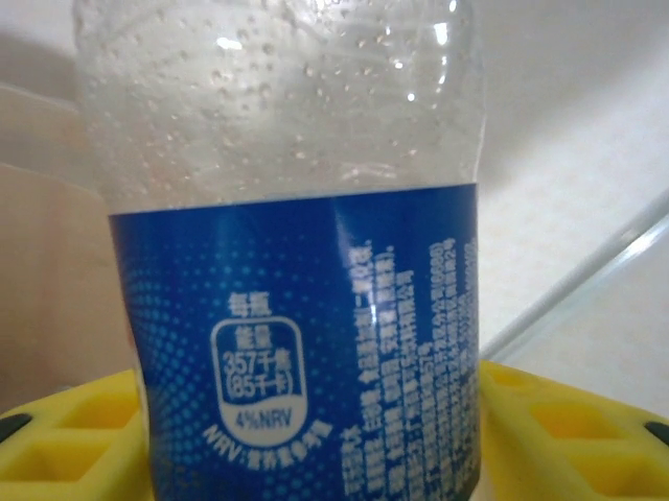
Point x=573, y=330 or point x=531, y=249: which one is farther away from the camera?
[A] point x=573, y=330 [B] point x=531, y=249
A
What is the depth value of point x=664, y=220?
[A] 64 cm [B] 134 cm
A
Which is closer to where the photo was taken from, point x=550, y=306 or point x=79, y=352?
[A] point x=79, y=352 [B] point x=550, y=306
A
